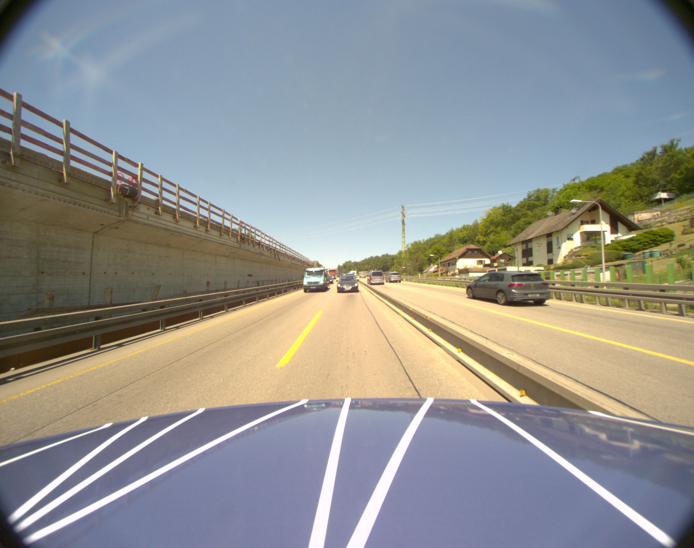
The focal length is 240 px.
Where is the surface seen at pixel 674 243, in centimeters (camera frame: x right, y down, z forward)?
(4307, -442, 3222)

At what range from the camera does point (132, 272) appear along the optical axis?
1050cm

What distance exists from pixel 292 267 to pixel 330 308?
31.6 meters

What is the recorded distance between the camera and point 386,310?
10660mm

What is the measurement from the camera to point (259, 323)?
8779 millimetres

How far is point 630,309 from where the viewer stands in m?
9.05

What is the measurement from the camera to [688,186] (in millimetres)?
56096

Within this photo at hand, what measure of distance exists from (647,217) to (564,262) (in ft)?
114

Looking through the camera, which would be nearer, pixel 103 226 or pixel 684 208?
pixel 103 226

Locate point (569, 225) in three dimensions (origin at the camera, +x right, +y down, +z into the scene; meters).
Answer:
(35.60, -8.27, 39.20)

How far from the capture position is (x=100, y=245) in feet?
29.9

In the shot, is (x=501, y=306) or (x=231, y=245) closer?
(x=501, y=306)

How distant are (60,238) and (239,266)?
1335cm

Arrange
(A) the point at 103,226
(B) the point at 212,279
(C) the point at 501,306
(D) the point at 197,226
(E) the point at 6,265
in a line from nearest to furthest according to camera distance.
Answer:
(E) the point at 6,265 < (A) the point at 103,226 < (C) the point at 501,306 < (D) the point at 197,226 < (B) the point at 212,279

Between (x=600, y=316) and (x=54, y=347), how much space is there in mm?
14409

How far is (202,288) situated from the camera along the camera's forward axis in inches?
618

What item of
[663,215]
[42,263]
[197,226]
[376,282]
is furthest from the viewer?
[663,215]

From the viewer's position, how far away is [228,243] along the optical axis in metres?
17.0

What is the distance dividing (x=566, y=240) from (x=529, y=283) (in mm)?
42764

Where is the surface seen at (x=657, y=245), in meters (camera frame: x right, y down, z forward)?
(42.80, -4.31, 33.78)

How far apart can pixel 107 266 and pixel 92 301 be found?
1.41 metres

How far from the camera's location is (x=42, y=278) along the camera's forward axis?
7381mm

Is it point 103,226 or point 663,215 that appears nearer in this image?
point 103,226
